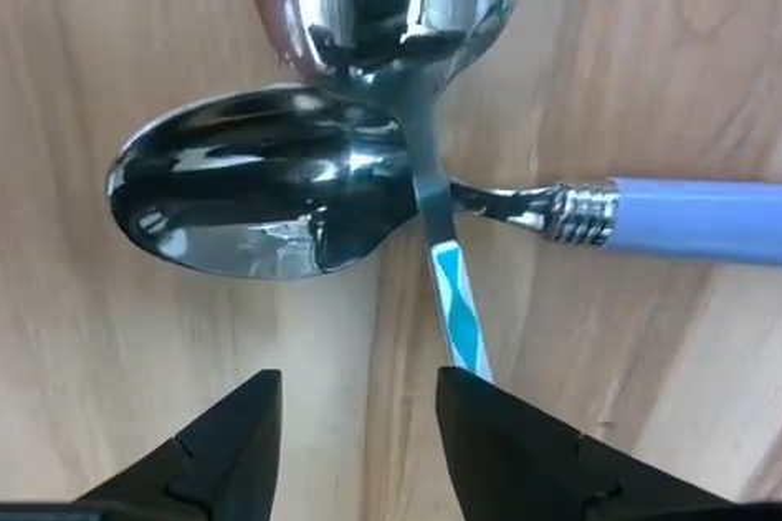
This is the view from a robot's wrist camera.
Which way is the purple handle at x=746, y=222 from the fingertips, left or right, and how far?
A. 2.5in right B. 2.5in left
A.
